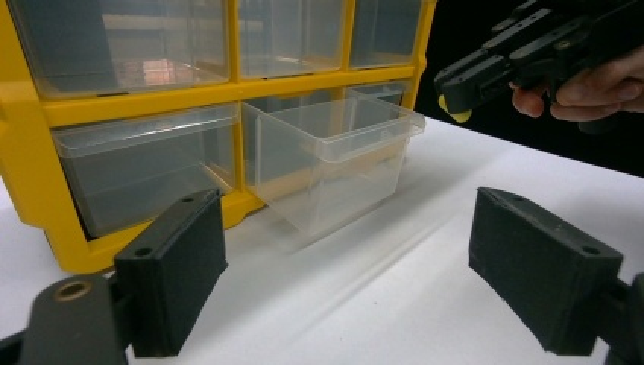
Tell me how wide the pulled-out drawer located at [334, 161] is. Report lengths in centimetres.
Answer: 13.4 centimetres.
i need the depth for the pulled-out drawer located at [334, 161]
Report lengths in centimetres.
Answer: 21.1 centimetres.
